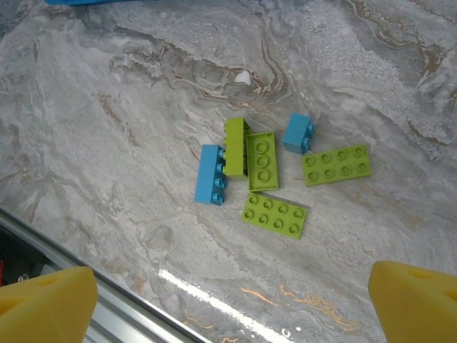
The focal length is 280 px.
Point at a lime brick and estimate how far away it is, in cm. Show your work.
Location: (338, 164)
Opposite edges: (303, 171), (368, 159)
Size in the image = √((368 − 303)² + (171 − 159)²) = 66 px
Actual size ≈ 6.2 cm
Distance from the camera = focal length × actual size ÷ size in the image = 280 × 6.2 ÷ 66 = 26.3 cm
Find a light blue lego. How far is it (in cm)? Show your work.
Location: (211, 180)
Opposite edges: (208, 203), (217, 145)
Size in the image = √((217 − 208)² + (203 − 145)²) = 59 px
Actual size ≈ 6.3 cm
Distance from the camera = focal length × actual size ÷ size in the image = 280 × 6.3 ÷ 59 = 29.9 cm
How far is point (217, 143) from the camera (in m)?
0.338
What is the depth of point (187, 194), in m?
0.336
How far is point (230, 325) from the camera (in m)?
0.287
